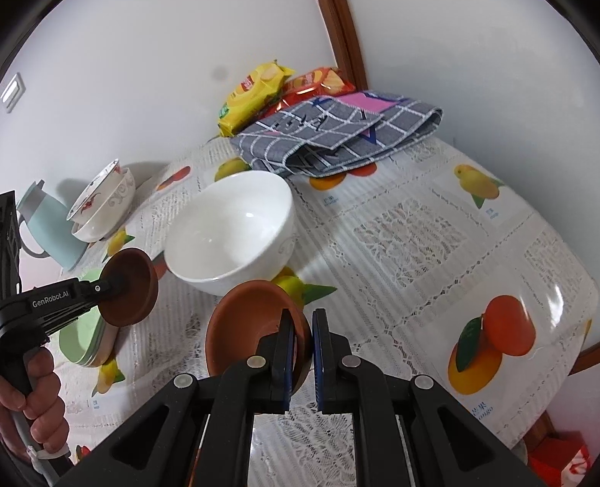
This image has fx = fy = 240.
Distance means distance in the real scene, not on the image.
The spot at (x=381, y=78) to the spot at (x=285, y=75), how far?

Straight line: 10.8 in.

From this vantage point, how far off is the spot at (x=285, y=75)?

13.4 in from the camera.

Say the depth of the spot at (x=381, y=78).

It's roughly 17.8 in from the lens.

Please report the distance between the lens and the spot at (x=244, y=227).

The spot at (x=244, y=227) sits about 9.3 in away.

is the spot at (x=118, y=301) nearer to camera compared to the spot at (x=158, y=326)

yes

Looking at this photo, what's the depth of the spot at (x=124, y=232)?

Approximately 13.4 in.

